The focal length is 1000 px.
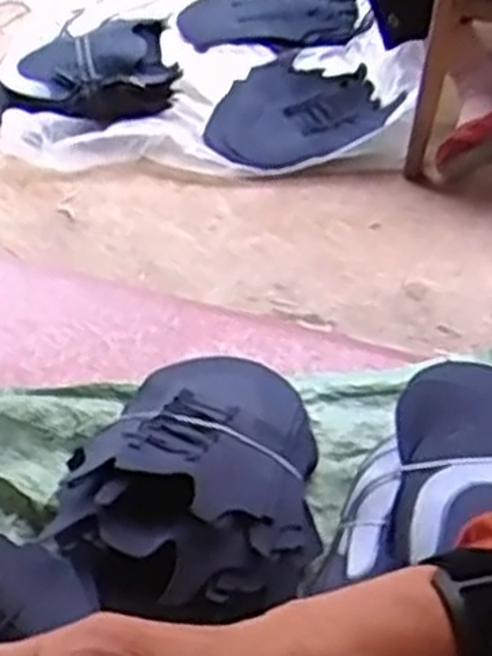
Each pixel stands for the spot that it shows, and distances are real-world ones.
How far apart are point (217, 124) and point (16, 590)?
856mm

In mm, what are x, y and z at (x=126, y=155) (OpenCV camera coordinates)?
(-176, -254, 1461)

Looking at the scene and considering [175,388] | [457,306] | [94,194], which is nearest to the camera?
[175,388]

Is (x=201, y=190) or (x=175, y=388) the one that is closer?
(x=175, y=388)

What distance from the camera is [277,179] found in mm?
1437

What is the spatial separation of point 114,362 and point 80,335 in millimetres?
65

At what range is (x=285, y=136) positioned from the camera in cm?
147.5

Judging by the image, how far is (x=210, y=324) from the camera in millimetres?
1158

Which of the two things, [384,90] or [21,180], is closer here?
[21,180]

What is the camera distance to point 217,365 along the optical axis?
1035 mm

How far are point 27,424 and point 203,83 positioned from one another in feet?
2.733

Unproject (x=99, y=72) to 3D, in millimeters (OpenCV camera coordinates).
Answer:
(-217, -378, 1472)

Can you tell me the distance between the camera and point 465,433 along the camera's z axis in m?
0.923

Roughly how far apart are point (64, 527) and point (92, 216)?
0.577 m

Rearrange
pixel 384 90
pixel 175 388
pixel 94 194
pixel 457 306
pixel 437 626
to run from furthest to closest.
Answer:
pixel 384 90
pixel 94 194
pixel 457 306
pixel 175 388
pixel 437 626

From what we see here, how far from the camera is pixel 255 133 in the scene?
147.9 cm

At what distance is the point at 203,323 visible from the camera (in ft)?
3.816

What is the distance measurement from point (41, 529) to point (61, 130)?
27.47 inches

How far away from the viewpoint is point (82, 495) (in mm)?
903

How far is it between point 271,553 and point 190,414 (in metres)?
0.153

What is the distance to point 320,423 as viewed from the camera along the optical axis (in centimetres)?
106.0

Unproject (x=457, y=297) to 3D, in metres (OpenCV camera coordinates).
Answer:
(0.261, -0.038, 1.267)

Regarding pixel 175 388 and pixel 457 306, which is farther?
pixel 457 306
